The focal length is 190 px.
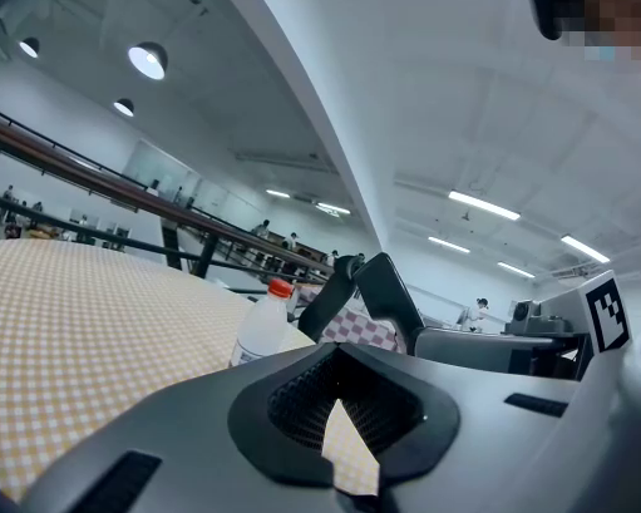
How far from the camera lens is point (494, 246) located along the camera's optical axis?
439.3 cm

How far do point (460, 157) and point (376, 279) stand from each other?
389.4cm

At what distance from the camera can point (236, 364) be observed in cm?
23.7

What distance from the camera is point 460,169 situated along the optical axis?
9.348 ft

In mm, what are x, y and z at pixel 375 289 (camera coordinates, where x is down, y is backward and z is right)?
(24, -130, 39)

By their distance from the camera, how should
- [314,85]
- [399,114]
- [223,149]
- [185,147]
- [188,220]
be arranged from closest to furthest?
[188,220], [314,85], [399,114], [185,147], [223,149]

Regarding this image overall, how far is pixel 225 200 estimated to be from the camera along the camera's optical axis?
640.3cm

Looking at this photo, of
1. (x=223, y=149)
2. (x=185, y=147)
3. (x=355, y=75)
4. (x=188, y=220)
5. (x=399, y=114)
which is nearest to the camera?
(x=188, y=220)

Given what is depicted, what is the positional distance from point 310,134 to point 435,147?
2.605 metres

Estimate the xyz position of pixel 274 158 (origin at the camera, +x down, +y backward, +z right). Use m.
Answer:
(-3.032, -5.434, -1.483)

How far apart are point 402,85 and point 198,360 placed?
332.0 cm

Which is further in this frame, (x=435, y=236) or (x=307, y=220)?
(x=307, y=220)

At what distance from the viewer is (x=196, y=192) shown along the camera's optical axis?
569.4 centimetres

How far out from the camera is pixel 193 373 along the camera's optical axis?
280 millimetres

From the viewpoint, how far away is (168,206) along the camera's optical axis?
76.2 cm

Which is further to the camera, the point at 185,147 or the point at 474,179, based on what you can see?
the point at 185,147

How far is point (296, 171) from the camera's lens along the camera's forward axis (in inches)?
214.13

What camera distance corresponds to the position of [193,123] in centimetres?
436.9

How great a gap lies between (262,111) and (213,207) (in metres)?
3.924

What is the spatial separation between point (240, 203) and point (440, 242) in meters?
6.987

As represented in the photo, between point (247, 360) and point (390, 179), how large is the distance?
4.420 metres

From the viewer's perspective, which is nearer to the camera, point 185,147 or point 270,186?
point 185,147

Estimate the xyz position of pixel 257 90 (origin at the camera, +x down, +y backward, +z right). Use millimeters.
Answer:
(-3217, -2902, -1295)
